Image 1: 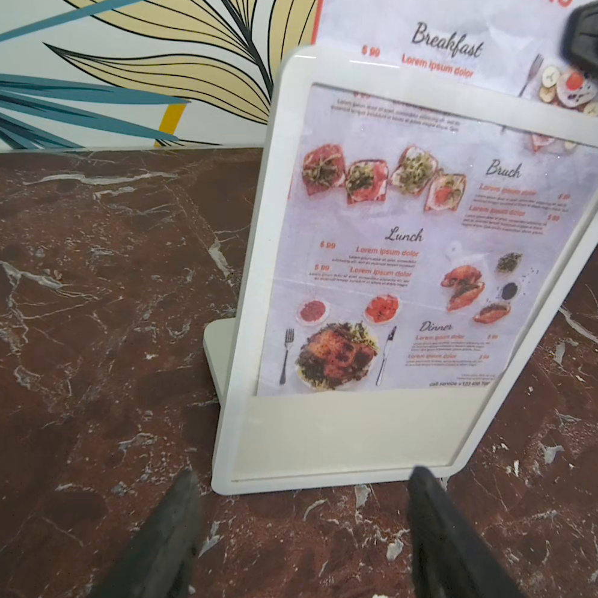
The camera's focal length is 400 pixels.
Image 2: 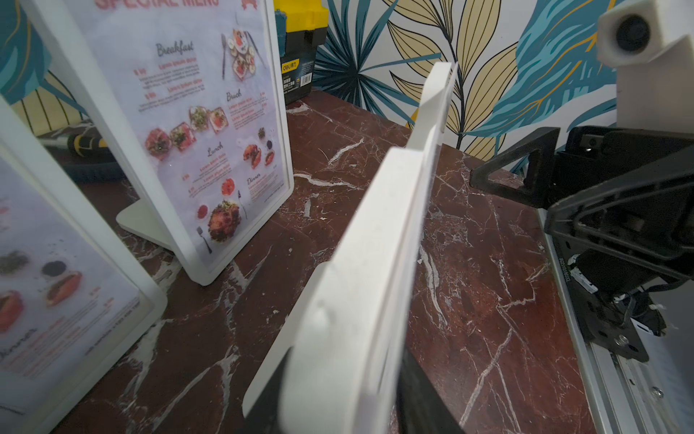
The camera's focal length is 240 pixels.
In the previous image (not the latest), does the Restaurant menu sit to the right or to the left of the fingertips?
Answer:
right
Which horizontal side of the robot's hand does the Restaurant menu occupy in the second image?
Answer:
left
